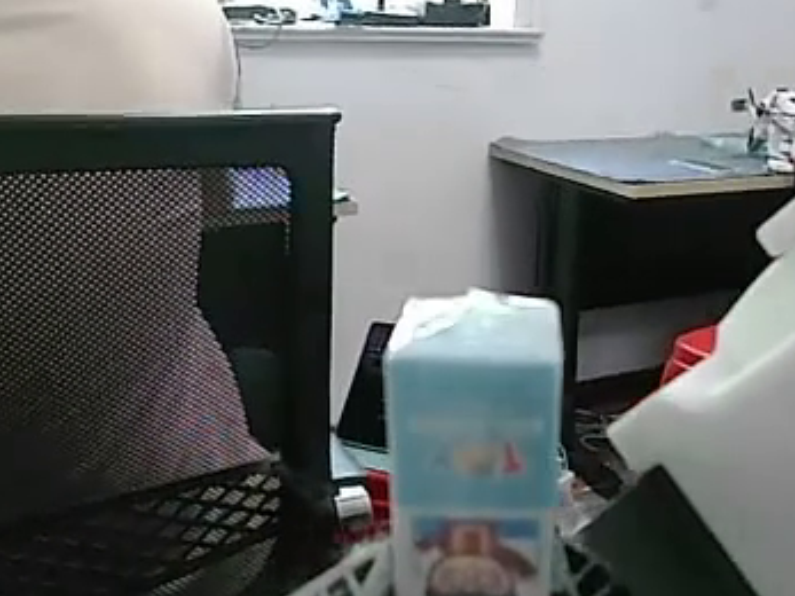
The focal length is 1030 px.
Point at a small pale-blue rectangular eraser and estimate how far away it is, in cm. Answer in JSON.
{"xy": [475, 432], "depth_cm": 10.6}
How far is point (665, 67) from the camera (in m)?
2.480
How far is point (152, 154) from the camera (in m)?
0.588
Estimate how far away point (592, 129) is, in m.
2.434
